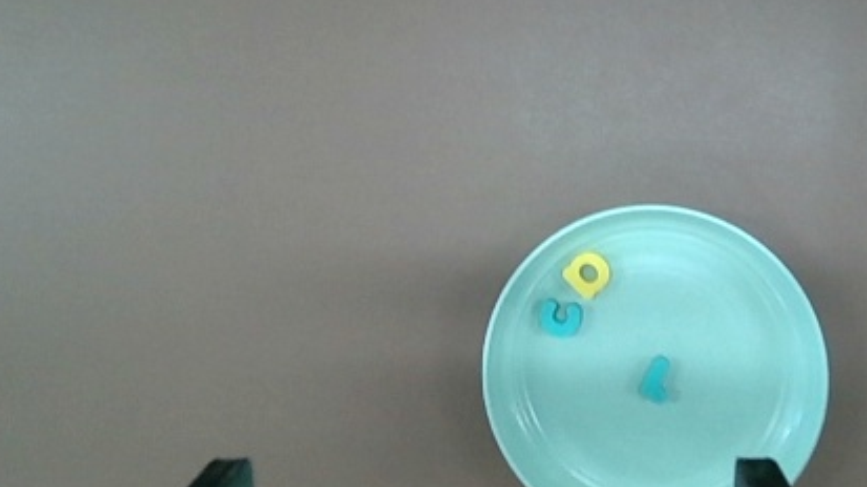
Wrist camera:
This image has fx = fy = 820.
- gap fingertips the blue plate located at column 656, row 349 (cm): 33.7
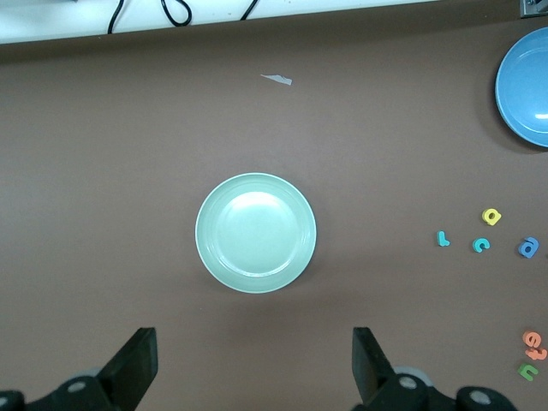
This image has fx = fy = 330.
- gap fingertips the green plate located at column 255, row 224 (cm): 40.2
